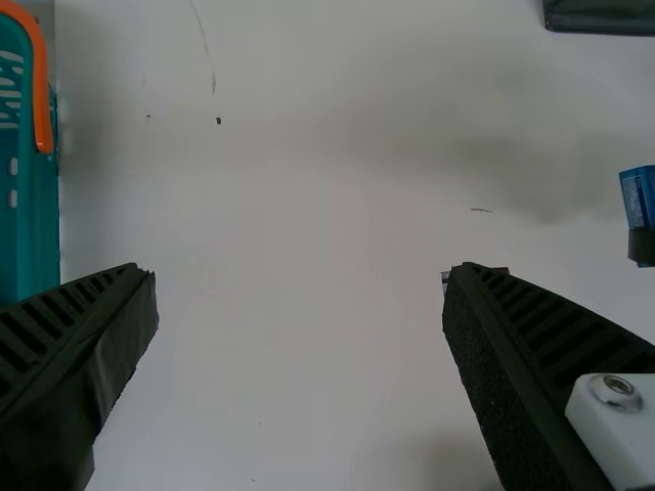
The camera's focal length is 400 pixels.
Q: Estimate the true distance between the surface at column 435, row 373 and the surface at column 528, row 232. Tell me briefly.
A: About 16.7 cm.
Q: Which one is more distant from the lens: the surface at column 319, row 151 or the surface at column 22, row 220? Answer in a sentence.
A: The farther one is the surface at column 319, row 151.
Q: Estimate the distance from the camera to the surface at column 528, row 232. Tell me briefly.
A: Close to 39.0 cm.
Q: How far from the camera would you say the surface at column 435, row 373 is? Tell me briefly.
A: 34.9 cm from the camera.
